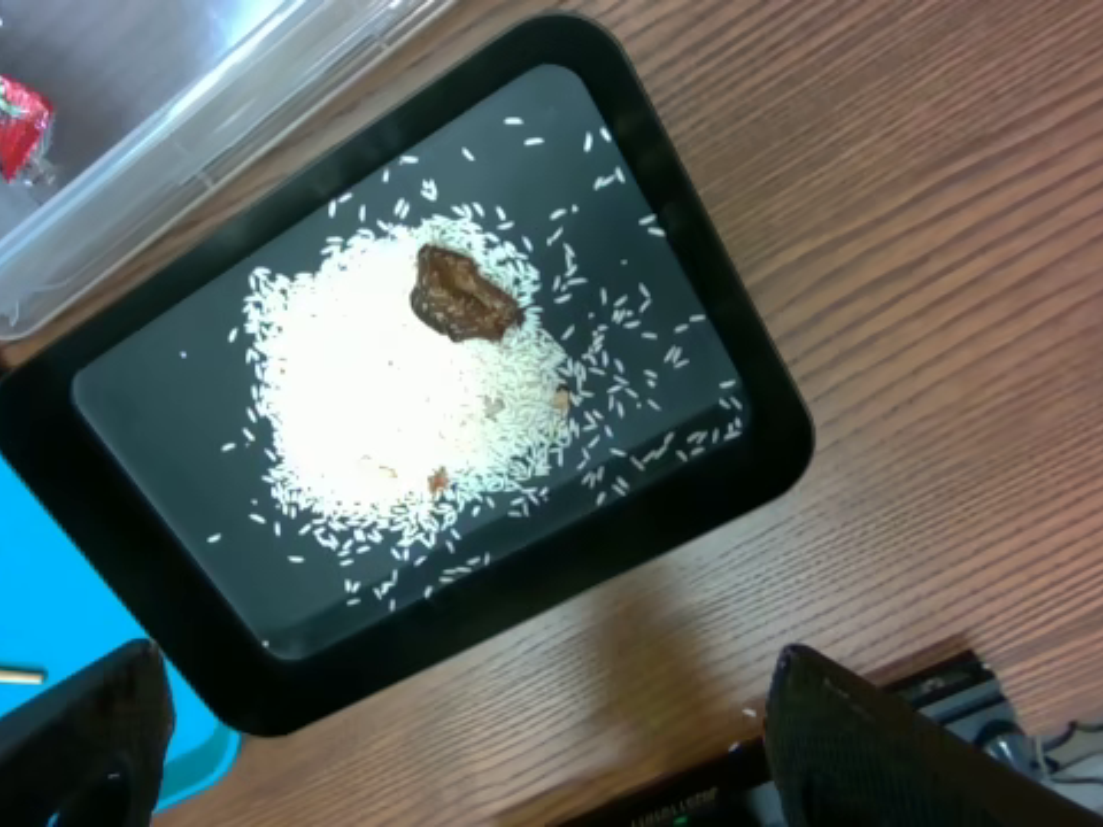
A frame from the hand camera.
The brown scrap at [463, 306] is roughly 2.7 cm across.
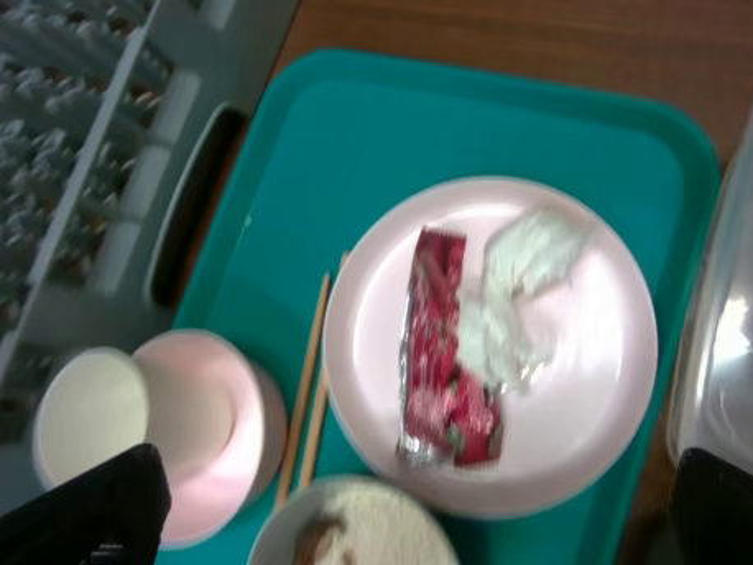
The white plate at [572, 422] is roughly 18.6 cm across.
